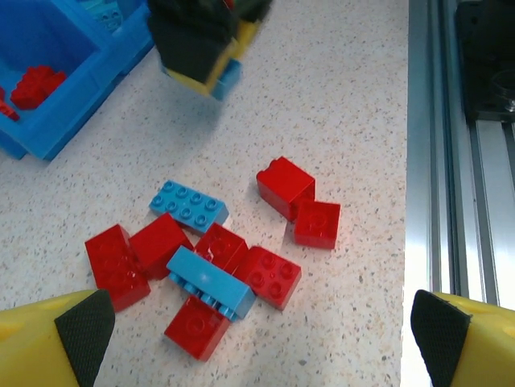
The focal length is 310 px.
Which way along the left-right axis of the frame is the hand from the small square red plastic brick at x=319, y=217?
left

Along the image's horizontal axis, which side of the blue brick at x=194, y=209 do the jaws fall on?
right

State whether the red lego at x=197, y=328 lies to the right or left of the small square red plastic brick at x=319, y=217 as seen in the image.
left

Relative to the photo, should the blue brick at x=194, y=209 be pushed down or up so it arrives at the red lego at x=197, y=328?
down

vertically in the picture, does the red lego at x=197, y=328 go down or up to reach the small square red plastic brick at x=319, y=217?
up

